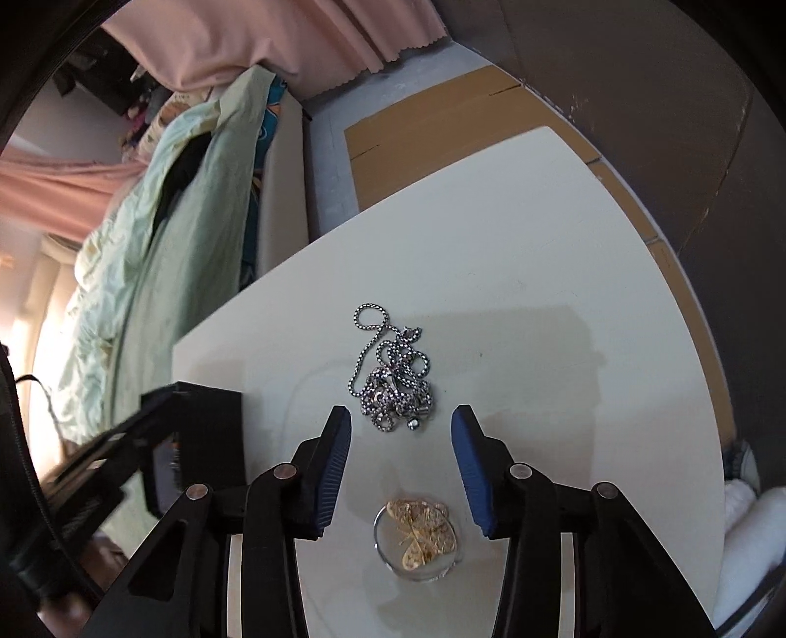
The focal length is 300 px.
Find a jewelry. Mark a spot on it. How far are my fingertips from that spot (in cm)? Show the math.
Where the fingertips would meet: pixel (399, 421), depth ≈ 12.9 cm
Jewelry: pixel (394, 393), depth ≈ 15.7 cm
Ahead = object depth - fingertip depth = 15.7 - 12.9 = 2.8 cm
Right of the fingertips ≈ -0.2 cm
Down from the fingertips ≈ -0.8 cm
Total distance = sqrt(ahead^2 + right^2 + down^2) = sqrt(2.8^2 + (-0.2)^2 + (-0.8)^2) = 2.9 cm
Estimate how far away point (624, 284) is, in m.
0.111
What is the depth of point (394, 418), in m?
0.154
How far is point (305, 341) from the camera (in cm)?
19.6
